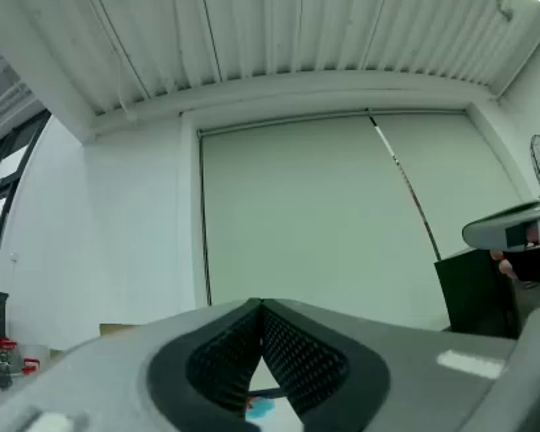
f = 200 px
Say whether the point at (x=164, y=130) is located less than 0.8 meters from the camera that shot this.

No.

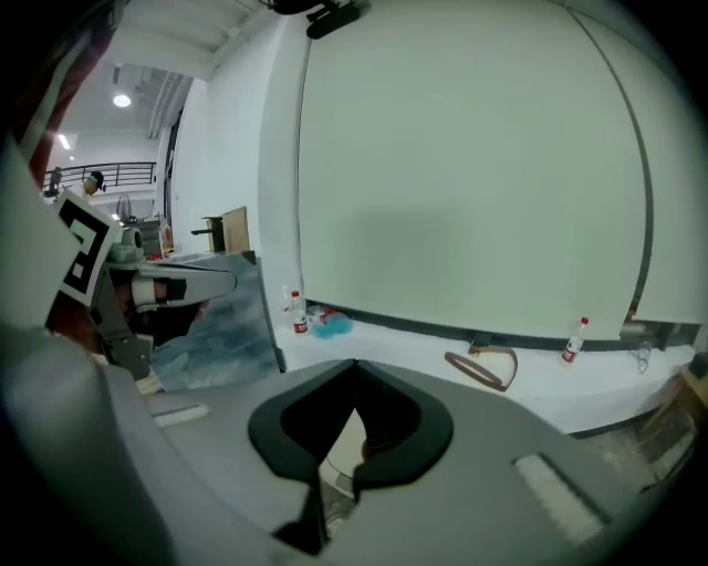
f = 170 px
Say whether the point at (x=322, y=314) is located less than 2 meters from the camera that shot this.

Yes.

